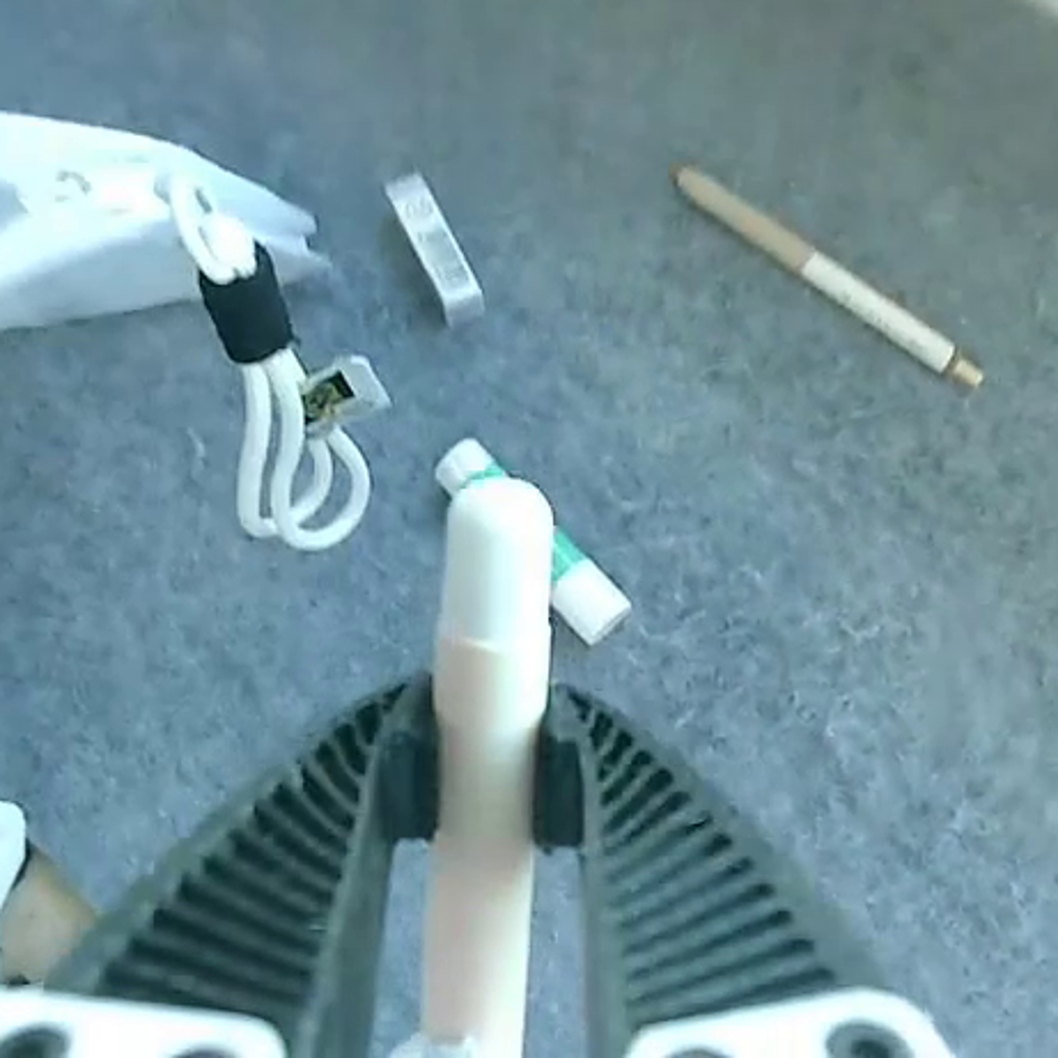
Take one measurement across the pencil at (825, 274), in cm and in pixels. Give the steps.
True size: about 14.5 cm
Opposite edges: (673, 169), (980, 382)
Size in pixels = sqrt((980 - 673)^2 + (382 - 169)^2) = 374 px
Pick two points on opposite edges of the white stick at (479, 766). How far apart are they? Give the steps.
True size: about 1.1 cm
Opposite edges: (442, 764), (533, 770)
Size in pixels = sqrt((533 - 442)^2 + (770 - 764)^2) = 91 px
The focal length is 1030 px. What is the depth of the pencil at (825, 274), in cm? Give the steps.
Distance = focal length * true size / size in pixels = 1030 * 14.5 / 374 = 39.9 cm
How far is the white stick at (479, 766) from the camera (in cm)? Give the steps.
Distance = focal length * true size / size in pixels = 1030 * 1.1 / 91 = 12.5 cm
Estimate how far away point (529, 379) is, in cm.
38.3
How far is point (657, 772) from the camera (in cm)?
10.9
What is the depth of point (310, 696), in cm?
34.4
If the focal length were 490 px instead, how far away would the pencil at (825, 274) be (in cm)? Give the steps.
Distance = focal length * true size / size in pixels = 490 * 14.5 / 374 = 19.0 cm
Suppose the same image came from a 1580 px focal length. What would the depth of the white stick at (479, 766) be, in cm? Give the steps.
Distance = focal length * true size / size in pixels = 1580 * 1.1 / 91 = 19.1 cm
